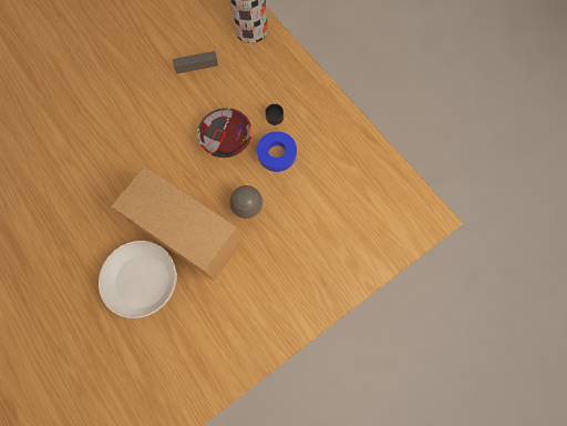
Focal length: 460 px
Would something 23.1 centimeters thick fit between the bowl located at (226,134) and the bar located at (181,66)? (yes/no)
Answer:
no
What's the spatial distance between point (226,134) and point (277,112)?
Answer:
around 10.4 centimeters
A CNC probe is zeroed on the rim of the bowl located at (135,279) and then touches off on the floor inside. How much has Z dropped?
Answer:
around 2.5 centimeters
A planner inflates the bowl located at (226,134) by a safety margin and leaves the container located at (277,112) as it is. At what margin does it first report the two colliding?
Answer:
around 3.4 centimeters
